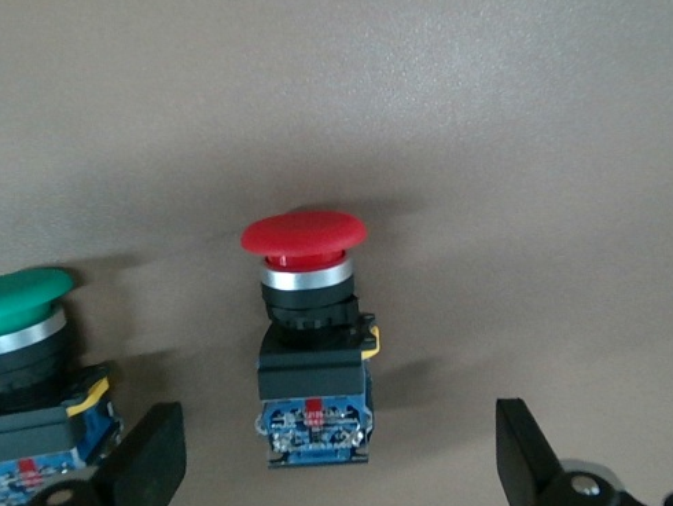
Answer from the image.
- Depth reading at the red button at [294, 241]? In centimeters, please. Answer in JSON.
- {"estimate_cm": 16.0}
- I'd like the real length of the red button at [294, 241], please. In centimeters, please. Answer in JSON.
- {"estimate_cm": 3.8}
